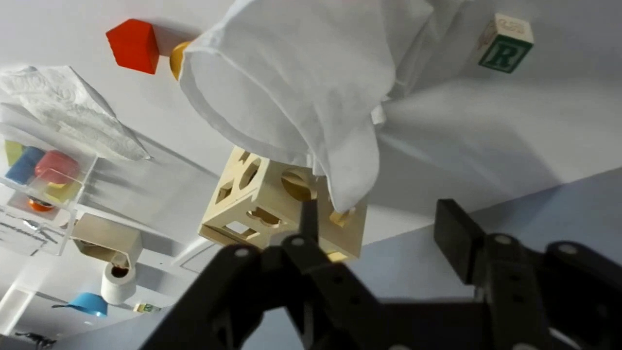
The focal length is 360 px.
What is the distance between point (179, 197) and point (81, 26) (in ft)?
1.141

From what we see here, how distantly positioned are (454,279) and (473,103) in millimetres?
246

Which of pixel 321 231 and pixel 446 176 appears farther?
pixel 446 176

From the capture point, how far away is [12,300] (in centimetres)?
179.9

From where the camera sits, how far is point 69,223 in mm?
559

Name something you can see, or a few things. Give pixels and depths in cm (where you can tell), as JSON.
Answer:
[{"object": "white thin-sided bag", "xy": [302, 87]}, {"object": "block", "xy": [506, 46], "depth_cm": 27.7}, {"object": "pale wooden box", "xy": [280, 203], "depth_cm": 34.7}]

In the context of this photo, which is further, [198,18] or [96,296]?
[96,296]

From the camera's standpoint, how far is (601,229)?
0.378m

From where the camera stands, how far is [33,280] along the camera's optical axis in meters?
1.618

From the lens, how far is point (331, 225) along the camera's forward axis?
0.381m

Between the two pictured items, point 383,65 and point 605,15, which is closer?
point 383,65

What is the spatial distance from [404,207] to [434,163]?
0.380 ft

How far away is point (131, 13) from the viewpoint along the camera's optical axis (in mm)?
360

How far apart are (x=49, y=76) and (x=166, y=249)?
555mm

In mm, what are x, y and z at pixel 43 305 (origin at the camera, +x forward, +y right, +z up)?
(2080, -1578, -745)

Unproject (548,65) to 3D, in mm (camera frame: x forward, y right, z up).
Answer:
(315, 207, 99)

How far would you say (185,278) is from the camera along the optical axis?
3.567 ft

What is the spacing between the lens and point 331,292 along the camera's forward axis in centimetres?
9.0
